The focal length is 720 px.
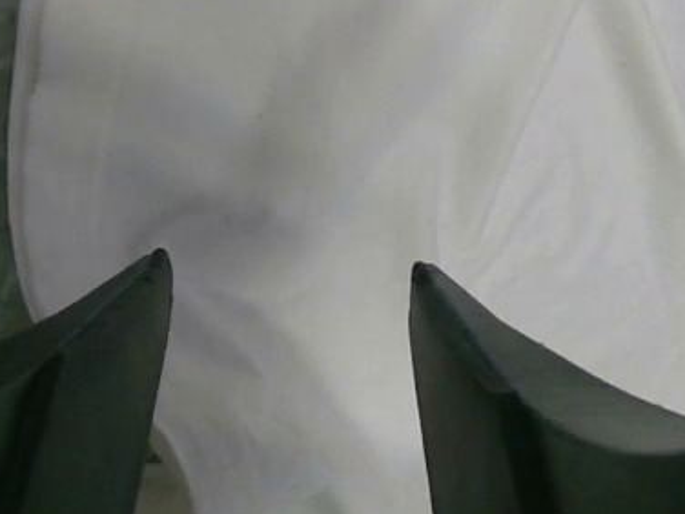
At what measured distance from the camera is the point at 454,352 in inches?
4.13

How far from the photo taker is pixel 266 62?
0.640 feet

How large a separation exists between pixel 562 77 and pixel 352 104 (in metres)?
0.10

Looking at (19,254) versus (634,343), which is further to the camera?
(634,343)

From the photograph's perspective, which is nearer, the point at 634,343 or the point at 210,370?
the point at 210,370

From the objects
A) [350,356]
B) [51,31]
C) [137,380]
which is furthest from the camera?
[350,356]

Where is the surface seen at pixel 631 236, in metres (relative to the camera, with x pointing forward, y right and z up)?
(0.336, 0.134, 0.010)

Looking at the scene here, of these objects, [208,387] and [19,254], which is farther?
[208,387]

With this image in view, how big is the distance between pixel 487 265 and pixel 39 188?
17.2 cm

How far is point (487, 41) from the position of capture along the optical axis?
24.1cm

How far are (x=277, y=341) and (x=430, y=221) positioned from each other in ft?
0.23

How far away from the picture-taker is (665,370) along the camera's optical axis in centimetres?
40.2

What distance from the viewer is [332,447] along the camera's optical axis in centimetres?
26.6

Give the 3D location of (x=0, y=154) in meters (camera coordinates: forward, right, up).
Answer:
(0.164, -0.081, 0.024)

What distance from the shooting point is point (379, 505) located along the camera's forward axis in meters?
0.29

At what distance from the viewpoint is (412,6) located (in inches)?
8.54

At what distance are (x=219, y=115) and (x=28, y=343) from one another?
109 mm

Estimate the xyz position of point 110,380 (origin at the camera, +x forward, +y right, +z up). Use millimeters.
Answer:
(109, -35, -18)

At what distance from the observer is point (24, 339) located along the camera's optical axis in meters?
0.10

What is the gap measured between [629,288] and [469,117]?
0.15 m

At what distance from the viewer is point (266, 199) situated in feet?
0.69

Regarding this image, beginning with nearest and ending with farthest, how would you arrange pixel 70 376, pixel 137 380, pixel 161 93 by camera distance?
pixel 70 376, pixel 137 380, pixel 161 93

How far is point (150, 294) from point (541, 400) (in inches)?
2.98
